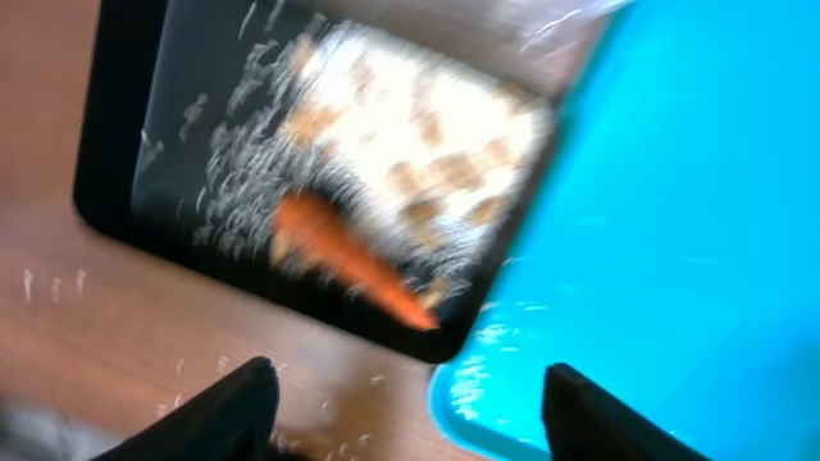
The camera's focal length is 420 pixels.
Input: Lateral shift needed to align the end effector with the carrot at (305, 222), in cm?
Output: 7.4 left
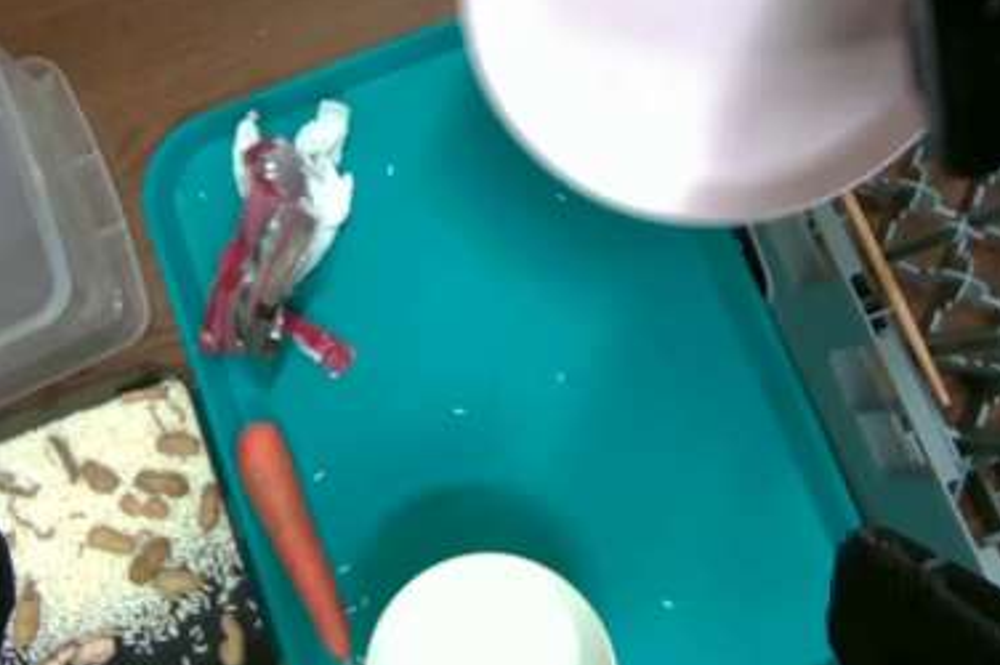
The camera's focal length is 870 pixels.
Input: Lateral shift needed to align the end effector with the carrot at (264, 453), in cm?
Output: 8.3 left
